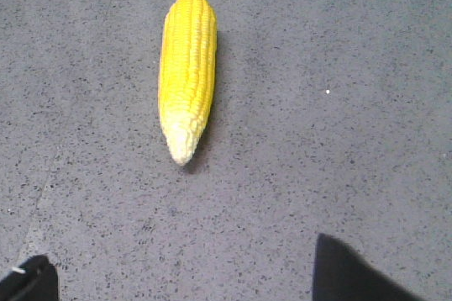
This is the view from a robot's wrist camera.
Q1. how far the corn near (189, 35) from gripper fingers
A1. 27.9 centimeters

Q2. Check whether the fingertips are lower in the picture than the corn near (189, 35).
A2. yes

